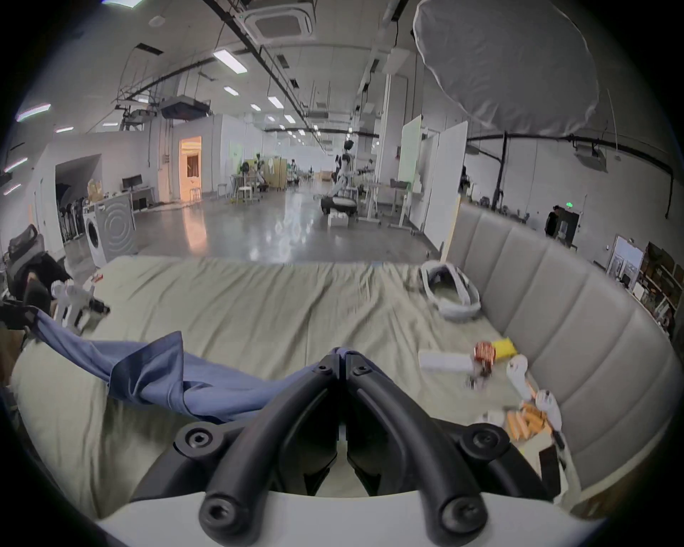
What's the camera depth reading for the spot at pixel (x=473, y=209)? 26.7 inches
how far is it the spot at pixel (x=407, y=345) to the spot at pixel (x=167, y=212) 249.7 inches
Is the spot at pixel (x=167, y=212) more in the foreground than the spot at pixel (x=258, y=334)? Yes or no? no
From where this photo was taken, how far away is the spot at pixel (x=419, y=258)? 93.8 inches
Along the viewing direction, how far away is the spot at pixel (x=485, y=359)? 16.5 inches
So how far is the spot at pixel (x=485, y=359) from the spot at pixel (x=404, y=405)? 21.2 inches
